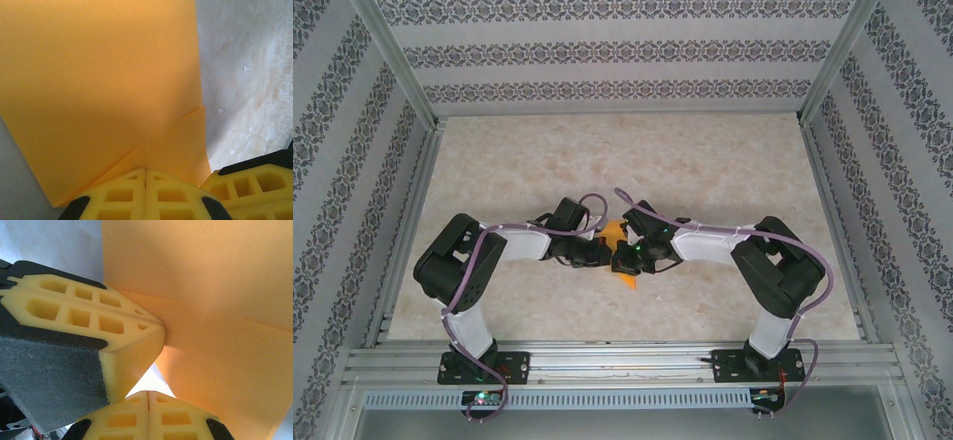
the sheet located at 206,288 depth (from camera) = 2.8 in.
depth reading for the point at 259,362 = 2.7 in.
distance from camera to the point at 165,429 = 2.3 in.
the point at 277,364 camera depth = 2.6 in.
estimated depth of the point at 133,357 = 2.6 in.
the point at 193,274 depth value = 2.8 in.
